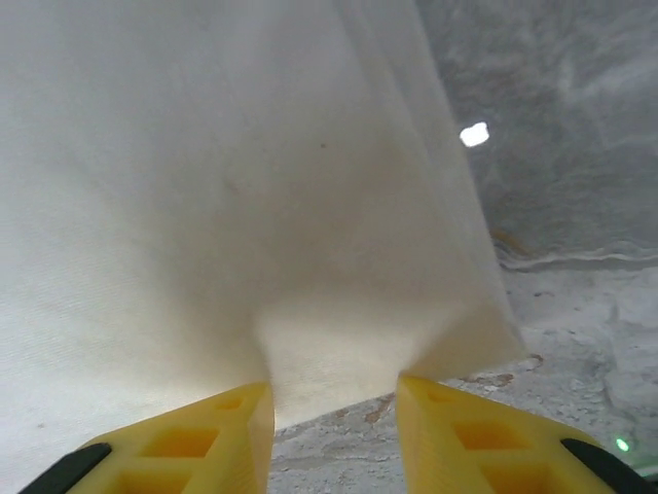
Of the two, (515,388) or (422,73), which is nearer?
(422,73)

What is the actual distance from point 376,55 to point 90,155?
4.9 centimetres

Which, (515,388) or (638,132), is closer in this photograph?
(638,132)

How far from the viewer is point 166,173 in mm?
68

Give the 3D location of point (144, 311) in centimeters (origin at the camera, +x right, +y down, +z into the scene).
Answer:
(-4.1, 1.4, 8.7)

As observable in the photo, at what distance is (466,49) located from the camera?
61 mm

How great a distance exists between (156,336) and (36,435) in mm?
58

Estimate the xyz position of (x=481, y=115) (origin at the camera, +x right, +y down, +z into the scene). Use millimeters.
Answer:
(25, -22, 67)

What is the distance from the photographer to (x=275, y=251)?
8.0 centimetres

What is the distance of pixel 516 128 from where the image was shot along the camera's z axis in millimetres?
68

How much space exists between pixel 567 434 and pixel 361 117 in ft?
0.202

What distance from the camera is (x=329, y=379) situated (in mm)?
104

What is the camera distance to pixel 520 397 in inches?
4.51

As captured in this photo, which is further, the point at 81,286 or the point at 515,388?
the point at 515,388

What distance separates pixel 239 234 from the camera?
3.03 inches

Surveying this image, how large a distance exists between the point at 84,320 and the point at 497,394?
0.353ft

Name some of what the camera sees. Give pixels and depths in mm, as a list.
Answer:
- marbled bench [576,206]: 78 mm

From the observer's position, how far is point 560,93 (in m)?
0.065
